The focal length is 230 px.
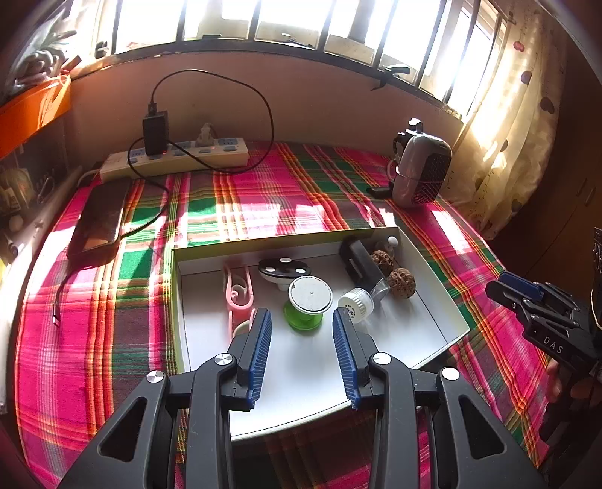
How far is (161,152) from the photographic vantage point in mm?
297

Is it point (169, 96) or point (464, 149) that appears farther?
point (464, 149)

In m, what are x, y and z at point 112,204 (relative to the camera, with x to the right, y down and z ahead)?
(-0.240, -0.065, 0.218)

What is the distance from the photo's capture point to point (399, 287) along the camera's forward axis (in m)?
0.213

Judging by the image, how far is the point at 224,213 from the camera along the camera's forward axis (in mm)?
261

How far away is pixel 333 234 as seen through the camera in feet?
0.735

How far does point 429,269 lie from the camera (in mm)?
219

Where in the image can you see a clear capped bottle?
[357, 302]

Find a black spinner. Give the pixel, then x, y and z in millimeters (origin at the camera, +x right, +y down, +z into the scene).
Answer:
[284, 268], at (-14, 11, 199)

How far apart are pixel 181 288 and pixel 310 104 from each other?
43.7 centimetres

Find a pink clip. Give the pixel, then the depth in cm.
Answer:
[238,289], 18.0 cm

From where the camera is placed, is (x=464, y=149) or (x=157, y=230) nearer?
(x=157, y=230)

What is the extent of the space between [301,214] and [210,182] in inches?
5.54

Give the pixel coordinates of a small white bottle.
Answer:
[391,240]

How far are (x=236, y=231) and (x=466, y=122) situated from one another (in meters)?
0.788

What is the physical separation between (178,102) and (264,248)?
36.4cm

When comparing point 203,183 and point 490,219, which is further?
point 490,219

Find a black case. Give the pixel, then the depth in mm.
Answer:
(361, 259), 216 mm

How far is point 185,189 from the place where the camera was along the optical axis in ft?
0.935

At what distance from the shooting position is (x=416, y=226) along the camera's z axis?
33.8cm

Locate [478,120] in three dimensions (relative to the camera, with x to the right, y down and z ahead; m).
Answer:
(0.569, -0.435, 0.480)

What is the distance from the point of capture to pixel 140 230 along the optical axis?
0.715 feet

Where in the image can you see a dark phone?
(101,222)
